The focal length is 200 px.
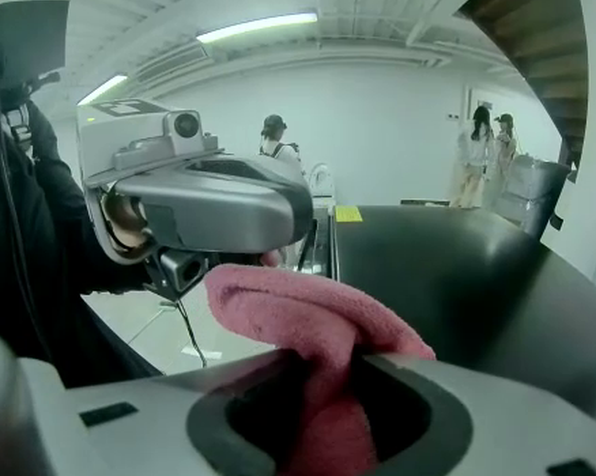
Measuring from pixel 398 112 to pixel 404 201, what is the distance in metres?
1.53

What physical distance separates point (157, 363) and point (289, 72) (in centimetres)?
399.2

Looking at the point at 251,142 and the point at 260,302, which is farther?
the point at 251,142

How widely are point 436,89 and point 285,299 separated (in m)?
3.96

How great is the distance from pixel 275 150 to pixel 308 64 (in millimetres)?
2019

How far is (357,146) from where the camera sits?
3.08 metres

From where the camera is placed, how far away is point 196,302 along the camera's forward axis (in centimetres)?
220.5

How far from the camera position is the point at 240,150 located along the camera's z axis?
3420 millimetres

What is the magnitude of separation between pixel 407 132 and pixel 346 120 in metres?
1.01

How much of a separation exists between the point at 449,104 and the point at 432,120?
0.43 m

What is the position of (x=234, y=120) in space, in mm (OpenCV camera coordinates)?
(-1097, -1963, 3195)

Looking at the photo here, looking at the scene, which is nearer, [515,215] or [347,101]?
[515,215]

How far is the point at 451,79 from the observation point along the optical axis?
7.390 ft

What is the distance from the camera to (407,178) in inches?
123.66

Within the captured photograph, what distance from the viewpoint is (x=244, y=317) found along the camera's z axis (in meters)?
0.10

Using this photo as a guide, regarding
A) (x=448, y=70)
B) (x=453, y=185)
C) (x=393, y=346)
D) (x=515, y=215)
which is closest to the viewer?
(x=393, y=346)

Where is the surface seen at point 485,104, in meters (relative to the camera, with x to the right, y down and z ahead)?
(3.003, -2.323, 2.232)

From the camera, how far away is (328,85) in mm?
2737

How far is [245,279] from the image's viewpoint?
0.10 m

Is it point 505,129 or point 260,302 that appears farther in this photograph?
point 505,129

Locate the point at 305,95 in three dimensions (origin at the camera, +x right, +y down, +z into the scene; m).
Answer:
(0.060, -2.217, 2.870)

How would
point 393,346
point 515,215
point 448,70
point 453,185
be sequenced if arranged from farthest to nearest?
1. point 453,185
2. point 448,70
3. point 515,215
4. point 393,346

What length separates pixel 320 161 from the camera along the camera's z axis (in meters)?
3.29
